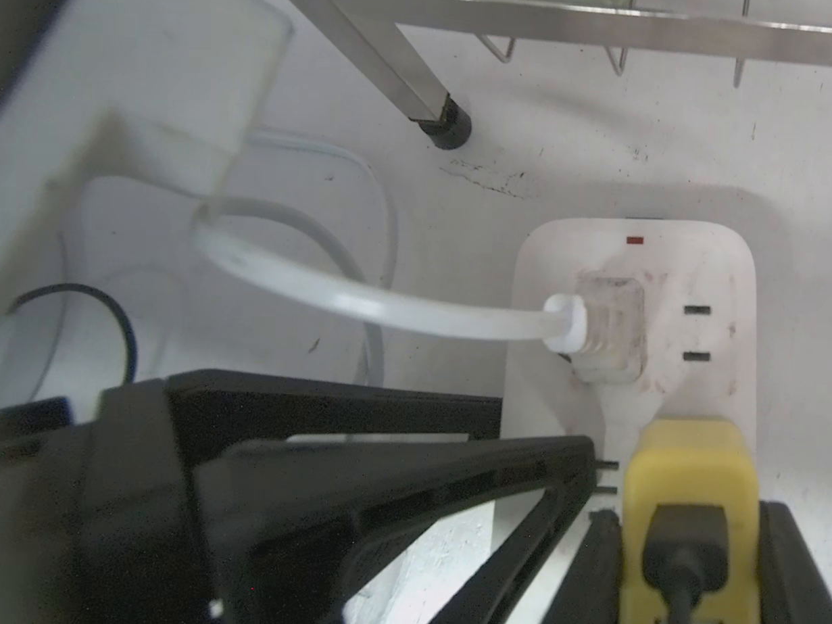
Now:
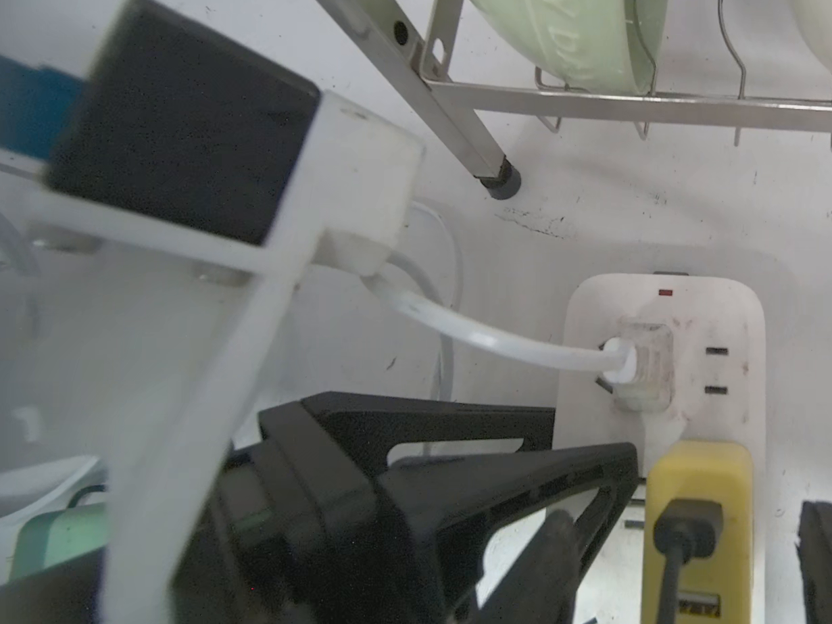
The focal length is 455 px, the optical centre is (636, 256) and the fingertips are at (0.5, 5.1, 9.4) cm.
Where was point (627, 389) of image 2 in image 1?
[584, 359]
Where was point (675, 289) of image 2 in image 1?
[647, 236]
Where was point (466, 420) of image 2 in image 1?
[389, 408]
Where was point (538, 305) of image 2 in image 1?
[491, 278]
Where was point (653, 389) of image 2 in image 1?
[617, 357]
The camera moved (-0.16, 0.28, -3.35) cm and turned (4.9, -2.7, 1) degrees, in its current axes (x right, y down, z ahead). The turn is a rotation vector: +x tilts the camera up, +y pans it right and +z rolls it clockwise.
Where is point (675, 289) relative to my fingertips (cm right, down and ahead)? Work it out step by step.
In image 1: (647, 236)
Lens distortion: small, but non-square pixels can throw off triangulation
Estimated depth ≈ 18.5 cm
Right of the camera = (x − centre x) × depth ÷ focal length = (675 − 636) × 18.5 ÷ 455 = 1.6 cm
Down from the camera = (y − centre y) × depth ÷ focal length = (289 − 256) × 18.5 ÷ 455 = 1.3 cm
Offset = (right, down, depth) − fingertips = (1.6, 1.3, 18.5) − (0.5, 5.1, 9.4) = (1.1, -3.8, 9.1) cm
Between the fingers? no
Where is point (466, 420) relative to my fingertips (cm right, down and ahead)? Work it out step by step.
In image 1: (389, 408)
Lens distortion: small
Without the rotation = (389, 408) rotated by (-4.9, 2.7, -1) degrees = (412, 453)
Disparity in x = 412 − 466 = -54 px
Pixels from centre = 412 − 636 = -224 px
Depth = (focal length × move right − pixels from centre × move ahead) ÷ disparity = (455 × (-0.16) − (-224) × (-3.35)) ÷ (-54) = (-72.8 − 750.4) ÷ (-54) = -823.2 ÷ (-54) = 15.2 cm
Right of the camera ≈ -5.7 cm
Down from the camera ≈ 5.1 cm
Offset = (right, down, depth) − fingertips = (-5.7, 5.1, 15.2) − (0.5, 5.1, 9.4) = (-6.2, 0.0, 5.8) cm
Between the fingers? no
